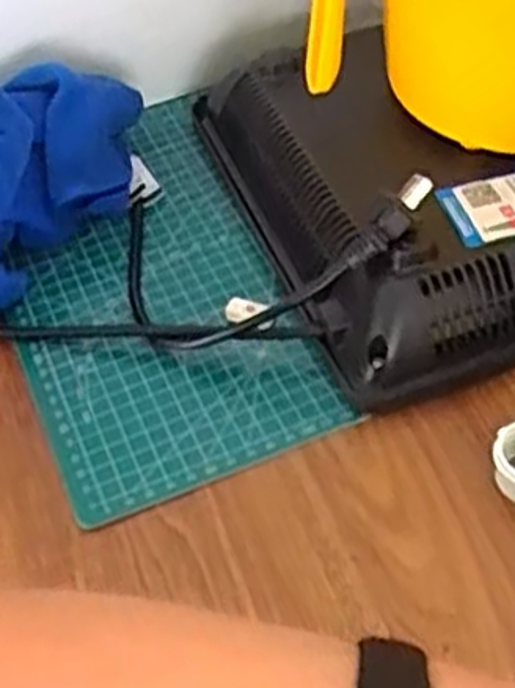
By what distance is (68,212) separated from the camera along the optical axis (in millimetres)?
587

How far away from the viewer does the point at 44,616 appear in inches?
13.04

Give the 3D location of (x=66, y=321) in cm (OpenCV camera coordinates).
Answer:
(-10.3, -1.3, 55.8)

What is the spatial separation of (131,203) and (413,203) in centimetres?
19.8

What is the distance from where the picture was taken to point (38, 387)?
53.4cm

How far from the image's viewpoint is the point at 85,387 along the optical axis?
529mm

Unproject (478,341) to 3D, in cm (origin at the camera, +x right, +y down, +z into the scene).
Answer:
(10.9, -0.2, 51.0)

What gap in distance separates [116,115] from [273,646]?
0.379 meters

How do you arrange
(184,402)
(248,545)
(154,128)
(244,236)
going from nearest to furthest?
(248,545) < (184,402) < (244,236) < (154,128)

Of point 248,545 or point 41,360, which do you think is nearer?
point 248,545

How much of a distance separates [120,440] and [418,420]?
144mm

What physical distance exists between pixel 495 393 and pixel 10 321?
257 mm

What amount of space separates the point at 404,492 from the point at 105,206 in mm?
248

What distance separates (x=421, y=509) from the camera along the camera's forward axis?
470 mm

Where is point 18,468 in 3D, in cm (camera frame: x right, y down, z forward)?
(-11.5, 5.9, 50.4)

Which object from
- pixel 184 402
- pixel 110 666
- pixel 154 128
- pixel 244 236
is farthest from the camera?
pixel 154 128

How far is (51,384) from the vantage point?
1.755 ft

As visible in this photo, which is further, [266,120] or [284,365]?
[266,120]

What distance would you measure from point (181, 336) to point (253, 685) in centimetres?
23.8

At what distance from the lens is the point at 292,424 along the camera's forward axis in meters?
0.503

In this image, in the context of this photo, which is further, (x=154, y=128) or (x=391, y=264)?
(x=154, y=128)

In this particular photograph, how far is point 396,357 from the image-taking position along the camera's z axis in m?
0.496

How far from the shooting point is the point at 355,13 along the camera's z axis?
2.208ft
